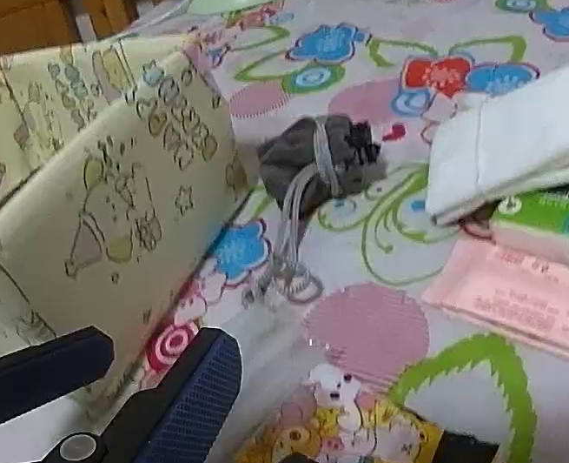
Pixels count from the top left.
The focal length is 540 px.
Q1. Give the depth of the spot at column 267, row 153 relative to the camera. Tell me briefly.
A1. The depth is 0.284 m.

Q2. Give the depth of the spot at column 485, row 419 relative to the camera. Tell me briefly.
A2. The depth is 0.177 m.

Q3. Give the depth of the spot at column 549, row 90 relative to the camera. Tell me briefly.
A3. The depth is 0.221 m.

